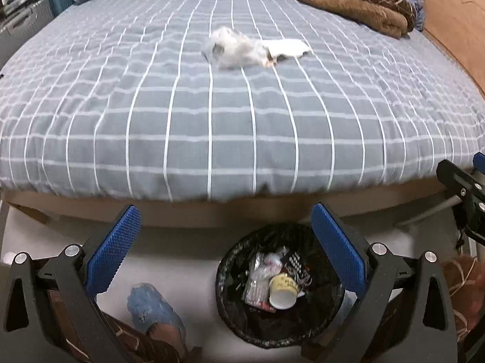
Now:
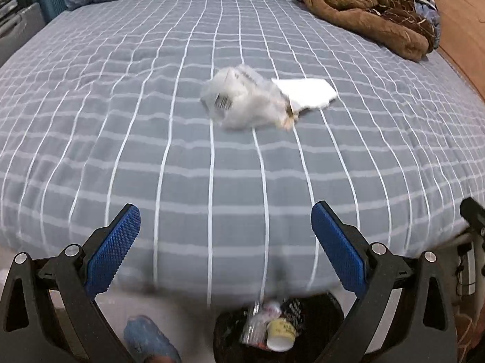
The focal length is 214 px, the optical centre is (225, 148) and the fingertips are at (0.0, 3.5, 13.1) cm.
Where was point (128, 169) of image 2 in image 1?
[148, 90]
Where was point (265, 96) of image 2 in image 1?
[249, 44]
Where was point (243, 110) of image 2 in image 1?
[233, 52]
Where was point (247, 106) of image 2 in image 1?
[236, 49]
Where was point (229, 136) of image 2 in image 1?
[223, 72]
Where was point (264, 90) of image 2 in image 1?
[248, 41]
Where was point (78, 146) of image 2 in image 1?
[104, 86]
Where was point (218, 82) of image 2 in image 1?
[214, 37]
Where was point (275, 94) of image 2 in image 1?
[258, 46]
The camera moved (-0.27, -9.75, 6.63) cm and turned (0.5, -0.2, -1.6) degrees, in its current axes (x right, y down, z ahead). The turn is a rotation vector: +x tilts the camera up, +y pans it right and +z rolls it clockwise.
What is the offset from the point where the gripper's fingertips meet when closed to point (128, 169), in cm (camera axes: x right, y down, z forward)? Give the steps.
Match in image 1: (148, 90)
Lens distortion: too large to triangulate
Depth by eye ≈ 19.8 cm
Right of the camera ≈ -9.6 cm
Down from the camera ≈ 2.1 cm
From the fingertips = (right, down, depth) - fingertips = (-9.6, 2.1, 19.8) - (0.0, 3.5, 13.1) = (-9.6, -1.4, 6.7) cm
Would the fingertips close on that exact spot? no
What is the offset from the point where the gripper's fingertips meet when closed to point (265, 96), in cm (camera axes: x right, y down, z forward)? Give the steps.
Match in image 1: (249, 44)
Lens distortion: too large to triangulate
Depth by eye ≈ 23.6 cm
Right of the camera ≈ 4.6 cm
Down from the camera ≈ -5.9 cm
From the fingertips = (right, down, depth) - fingertips = (4.6, -5.9, 23.6) - (0.0, 3.5, 13.1) = (4.6, -9.4, 10.5) cm
Would the fingertips close on that exact spot? no
